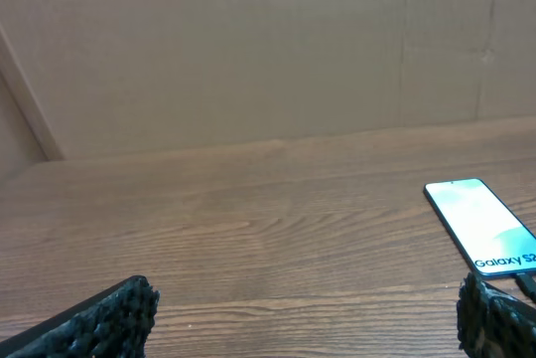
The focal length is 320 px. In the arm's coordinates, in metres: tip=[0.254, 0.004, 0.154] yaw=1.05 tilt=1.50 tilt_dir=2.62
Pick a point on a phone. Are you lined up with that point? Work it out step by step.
Phone: at (502, 250)
Going straight down, the gripper lands: below the image
Error right in the image ≈ 0.177 m
Error up in the image ≈ 0.171 m
Image right, in the arm's axes = (cos(yaw), sin(yaw)) = (cos(1.05), sin(1.05)) = (0.498, 0.867)
Image up, in the arm's axes = (-sin(yaw), cos(yaw)) = (-0.867, 0.498)
Move = error right * image right + error up * image up = 0.177 * (0.498, 0.867) + 0.171 * (-0.867, 0.498) = (-0.060, 0.239) m
New position = tip + move = (0.254, 0.004) + (-0.060, 0.239) = (0.194, 0.243) m
Distance to move = sqrt((-0.060)^2 + 0.239^2) = 0.246 m
Lined up (within 0.02 m)? 0.246 >= 0.02, so no
